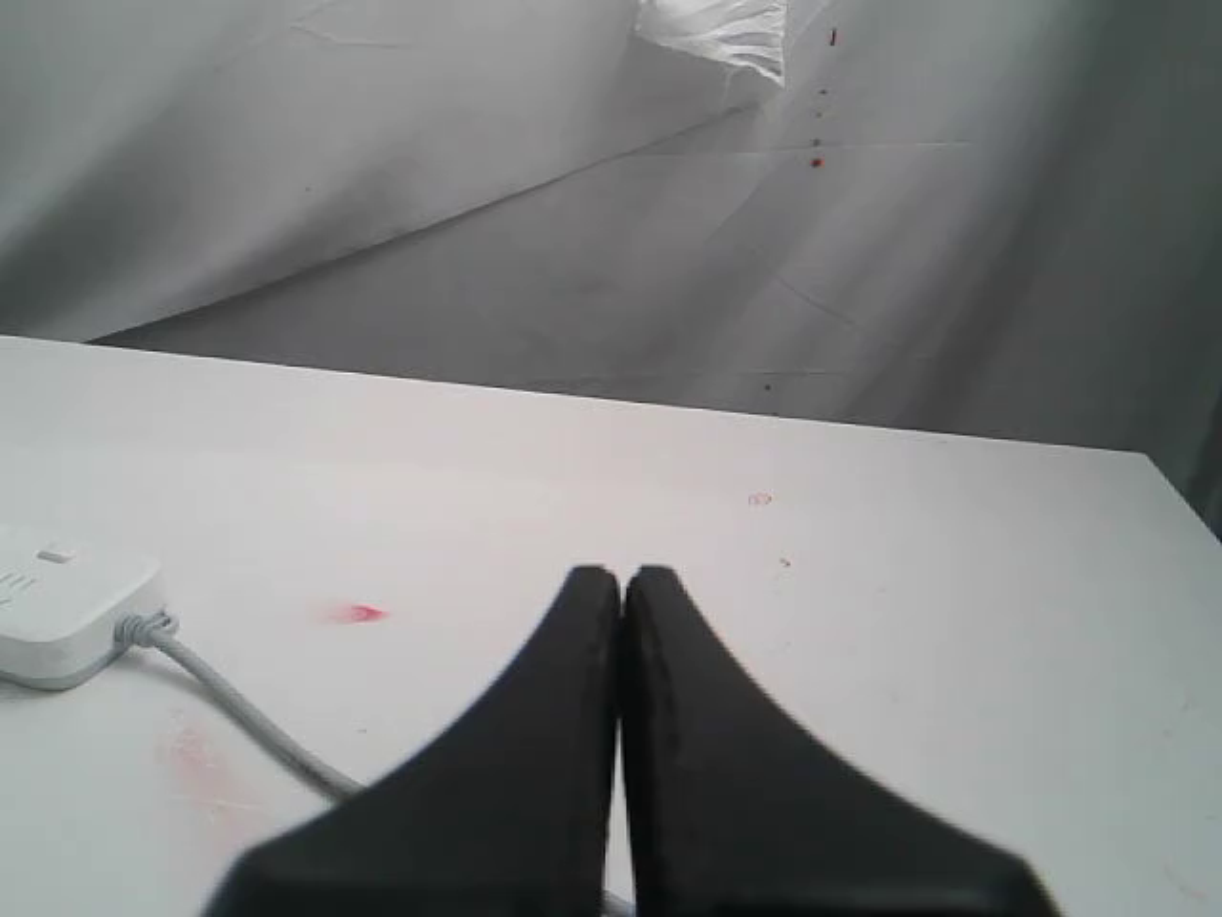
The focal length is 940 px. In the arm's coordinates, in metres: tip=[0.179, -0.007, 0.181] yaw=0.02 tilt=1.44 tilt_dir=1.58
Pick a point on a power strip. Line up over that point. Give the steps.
Power strip: at (65, 591)
Spot straight below the gripper: below the picture
Gap right in the picture ≈ -0.223 m
Gap up in the picture ≈ 0.240 m
Picture right, in the arm's axes = (cos(yaw), sin(yaw)) = (cos(0.02), sin(0.02)) = (1.000, 0.020)
Picture up, in the arm's axes = (-sin(yaw), cos(yaw)) = (-0.020, 1.000)
Move = gap right × picture right + gap up × picture up = -0.223 × (1.000, 0.020) + 0.240 × (-0.020, 1.000) = (-0.228, 0.236) m
Goal = tip + move = (0.179, -0.007) + (-0.228, 0.236) = (-0.049, 0.229) m
Length of the move = √((-0.228)² + 0.236²) = 0.328 m
Lined up to begin with (within 0.02 m)? 0.328 ≥ 0.02, so no
